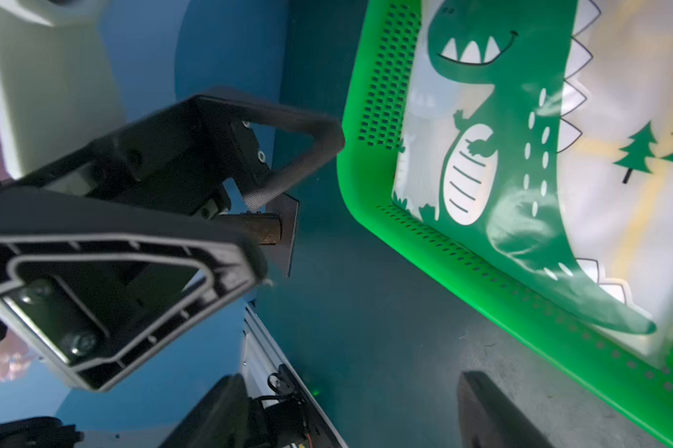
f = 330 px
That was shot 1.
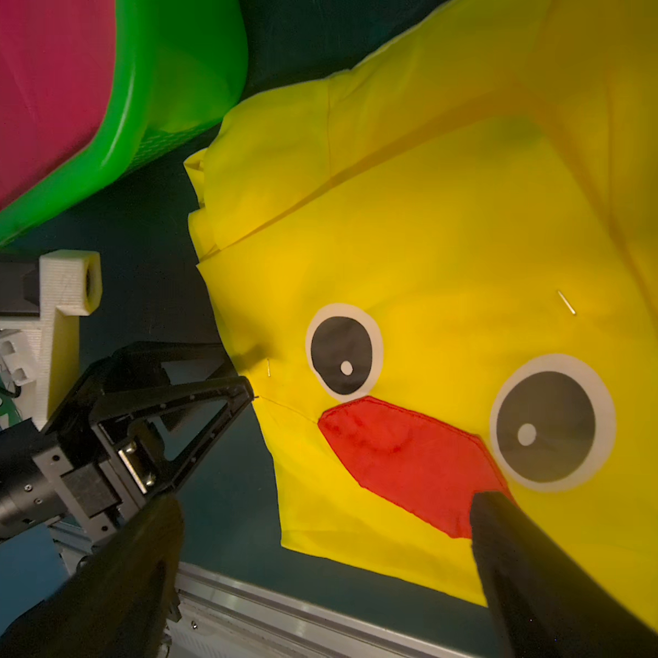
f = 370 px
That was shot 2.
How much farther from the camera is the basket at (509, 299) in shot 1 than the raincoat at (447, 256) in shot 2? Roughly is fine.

5 cm

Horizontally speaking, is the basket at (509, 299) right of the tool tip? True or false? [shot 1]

True

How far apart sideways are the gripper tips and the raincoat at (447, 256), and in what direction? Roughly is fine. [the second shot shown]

6 cm right

